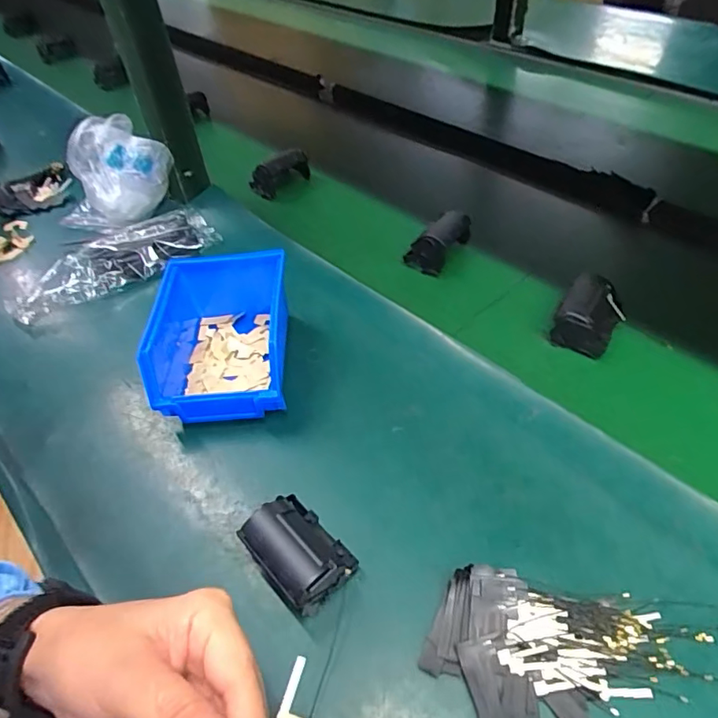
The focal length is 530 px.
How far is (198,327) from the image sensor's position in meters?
0.515

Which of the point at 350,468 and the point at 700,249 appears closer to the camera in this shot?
the point at 350,468

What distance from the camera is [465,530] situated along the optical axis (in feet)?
1.213

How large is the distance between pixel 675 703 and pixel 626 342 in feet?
0.930

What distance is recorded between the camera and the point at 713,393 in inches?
16.75

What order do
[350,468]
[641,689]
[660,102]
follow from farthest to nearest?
[660,102]
[350,468]
[641,689]

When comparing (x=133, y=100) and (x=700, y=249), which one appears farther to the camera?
(x=133, y=100)

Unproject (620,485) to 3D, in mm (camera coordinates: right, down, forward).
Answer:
(187, 90, 376)

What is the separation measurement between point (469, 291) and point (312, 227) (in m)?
0.217

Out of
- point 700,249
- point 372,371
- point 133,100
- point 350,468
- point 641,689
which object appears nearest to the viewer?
point 641,689

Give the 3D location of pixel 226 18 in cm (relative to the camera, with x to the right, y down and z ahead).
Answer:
(-30.1, -77.4, 119.5)

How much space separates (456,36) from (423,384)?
0.881 meters

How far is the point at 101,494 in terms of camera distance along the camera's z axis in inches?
16.26

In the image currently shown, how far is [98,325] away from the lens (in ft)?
1.809

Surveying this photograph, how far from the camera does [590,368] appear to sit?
1.509 ft

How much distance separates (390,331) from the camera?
19.33 inches

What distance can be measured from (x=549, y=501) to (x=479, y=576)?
0.084 meters

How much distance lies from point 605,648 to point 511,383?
0.659 ft

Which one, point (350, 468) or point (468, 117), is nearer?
point (350, 468)

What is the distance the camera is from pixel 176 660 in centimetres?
21.7

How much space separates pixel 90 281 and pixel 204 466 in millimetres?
267

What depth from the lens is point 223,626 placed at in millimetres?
225

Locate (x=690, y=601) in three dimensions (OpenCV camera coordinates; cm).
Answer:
(20.5, 15.0, 32.6)
